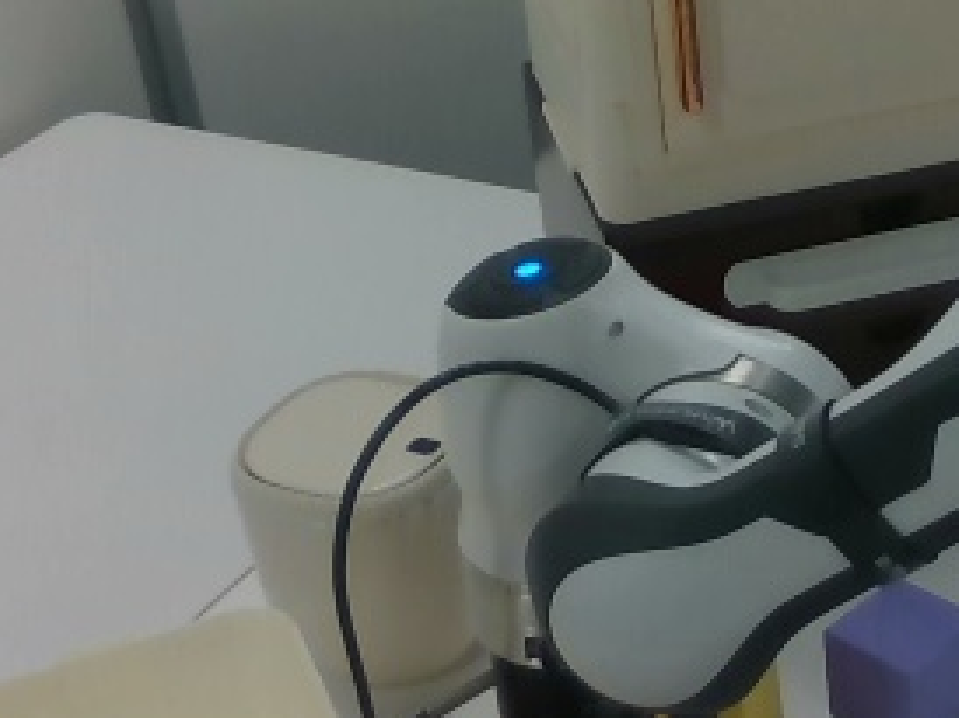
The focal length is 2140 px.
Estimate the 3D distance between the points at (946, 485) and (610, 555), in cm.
12.8
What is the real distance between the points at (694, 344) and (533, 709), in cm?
20.3
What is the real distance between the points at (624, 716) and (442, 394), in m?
0.18
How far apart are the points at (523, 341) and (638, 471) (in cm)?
8.1
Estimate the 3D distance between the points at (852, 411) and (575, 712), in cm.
27.7
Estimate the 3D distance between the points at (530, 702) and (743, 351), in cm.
20.4
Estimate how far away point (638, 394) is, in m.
0.86
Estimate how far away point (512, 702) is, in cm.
95.6
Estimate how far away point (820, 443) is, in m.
0.73
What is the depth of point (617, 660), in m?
0.78
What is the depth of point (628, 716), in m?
0.96
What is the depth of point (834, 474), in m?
0.73
